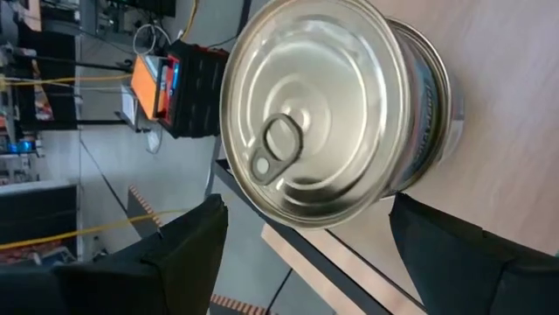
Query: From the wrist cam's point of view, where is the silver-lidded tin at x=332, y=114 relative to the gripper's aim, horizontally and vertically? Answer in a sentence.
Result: Shift it 7mm to the right and 37mm up.
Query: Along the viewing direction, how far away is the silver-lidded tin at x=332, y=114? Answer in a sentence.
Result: The depth is 99mm.
